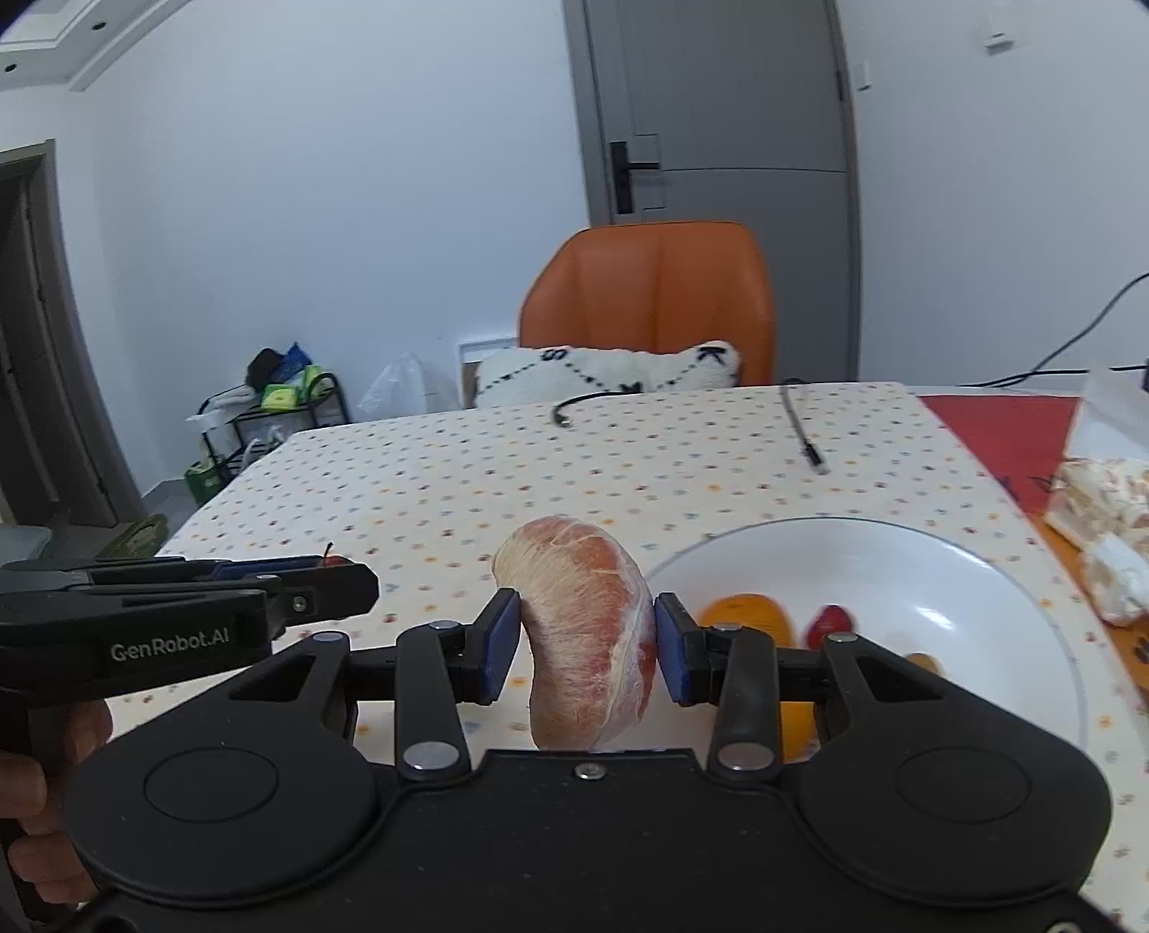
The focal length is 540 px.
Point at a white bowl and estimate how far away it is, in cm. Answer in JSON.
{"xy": [934, 568], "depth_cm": 22.2}
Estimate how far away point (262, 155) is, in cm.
144.9
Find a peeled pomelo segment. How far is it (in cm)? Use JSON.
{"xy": [586, 632], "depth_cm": 12.2}
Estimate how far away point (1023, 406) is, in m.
0.438
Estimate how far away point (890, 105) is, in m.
1.046
